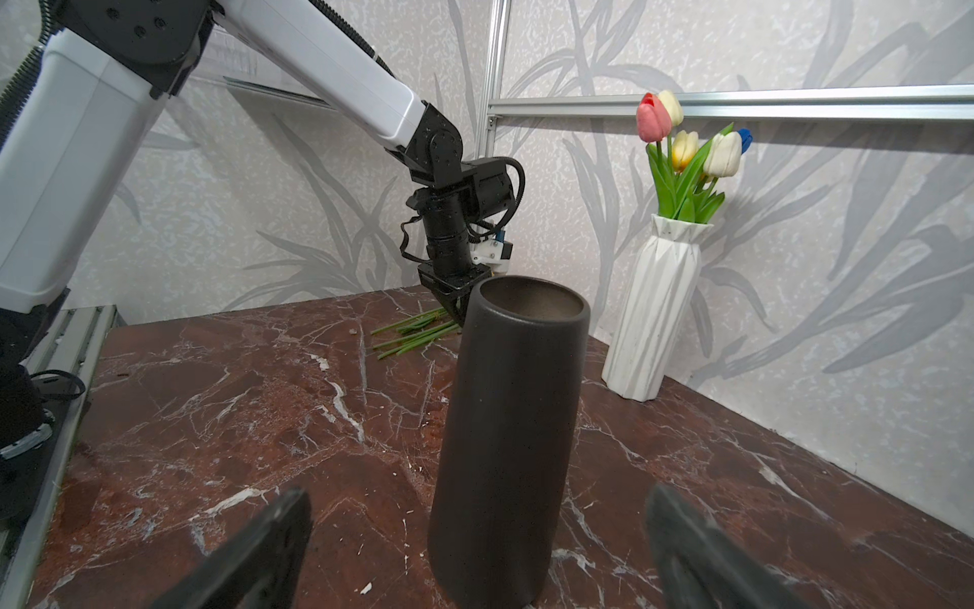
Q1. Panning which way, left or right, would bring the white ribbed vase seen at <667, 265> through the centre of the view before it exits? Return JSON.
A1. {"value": "right"}

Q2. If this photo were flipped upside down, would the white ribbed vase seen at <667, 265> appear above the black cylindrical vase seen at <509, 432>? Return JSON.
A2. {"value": "no"}

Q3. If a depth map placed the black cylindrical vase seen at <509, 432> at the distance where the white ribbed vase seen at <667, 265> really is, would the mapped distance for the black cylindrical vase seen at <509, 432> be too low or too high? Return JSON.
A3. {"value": "too high"}

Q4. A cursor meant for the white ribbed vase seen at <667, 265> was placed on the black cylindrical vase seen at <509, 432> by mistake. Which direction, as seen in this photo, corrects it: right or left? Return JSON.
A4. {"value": "right"}

